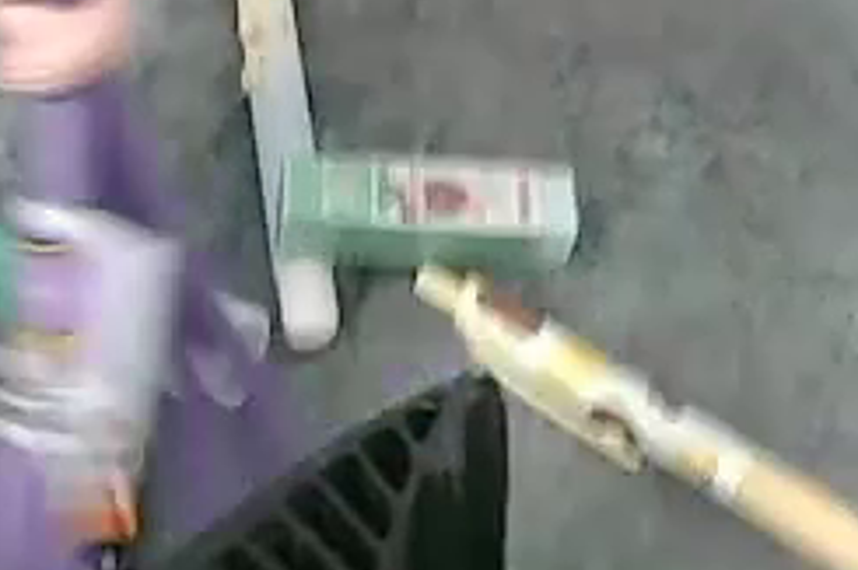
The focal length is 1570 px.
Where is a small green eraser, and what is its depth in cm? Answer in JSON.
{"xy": [351, 208], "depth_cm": 31.1}
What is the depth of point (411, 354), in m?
0.32
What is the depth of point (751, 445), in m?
0.31
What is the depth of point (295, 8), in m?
0.37
